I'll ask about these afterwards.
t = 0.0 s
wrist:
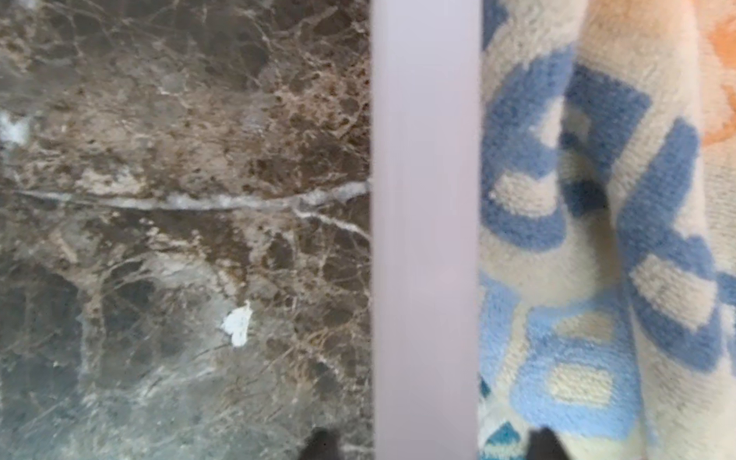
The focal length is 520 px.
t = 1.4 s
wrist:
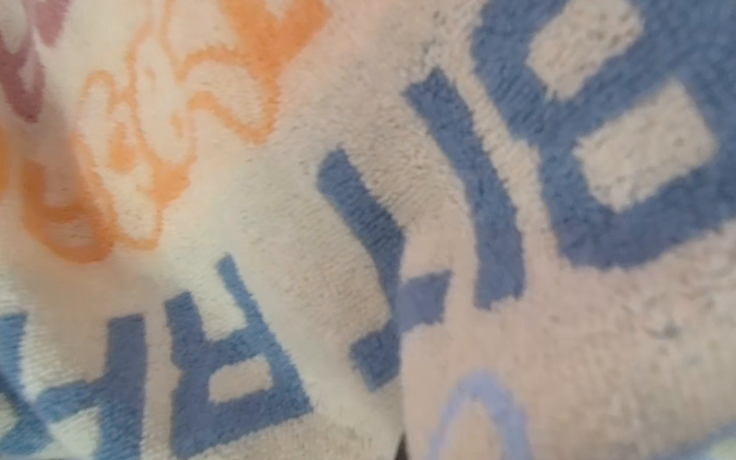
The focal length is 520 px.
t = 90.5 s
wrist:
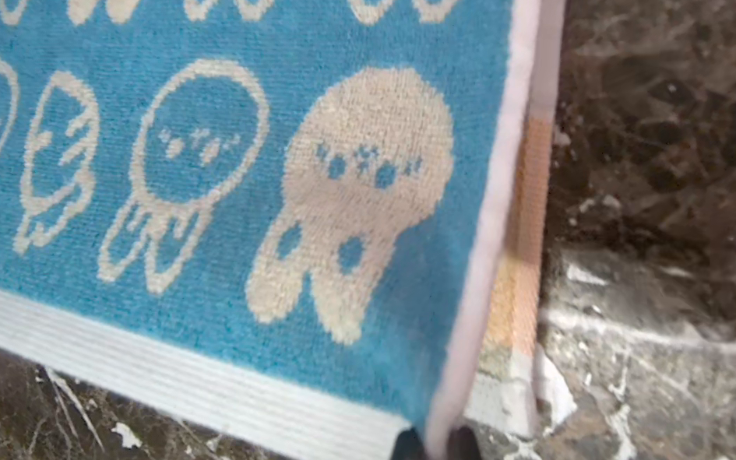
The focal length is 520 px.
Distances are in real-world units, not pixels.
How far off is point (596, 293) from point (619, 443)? 3.9 cm
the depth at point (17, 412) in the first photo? 15.8 cm
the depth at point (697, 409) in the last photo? 12.7 cm
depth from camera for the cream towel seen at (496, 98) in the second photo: 7.2 cm
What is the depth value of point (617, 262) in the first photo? 11.2 cm
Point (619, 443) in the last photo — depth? 14.1 cm
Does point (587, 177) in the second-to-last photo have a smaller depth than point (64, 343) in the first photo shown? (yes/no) yes
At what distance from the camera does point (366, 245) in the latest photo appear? 14.4 cm
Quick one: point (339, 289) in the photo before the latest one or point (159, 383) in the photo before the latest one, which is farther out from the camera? point (159, 383) in the photo before the latest one
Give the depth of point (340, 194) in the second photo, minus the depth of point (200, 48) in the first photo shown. -4.7 cm
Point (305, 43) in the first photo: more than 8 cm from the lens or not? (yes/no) yes
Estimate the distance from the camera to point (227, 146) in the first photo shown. 15.7 cm
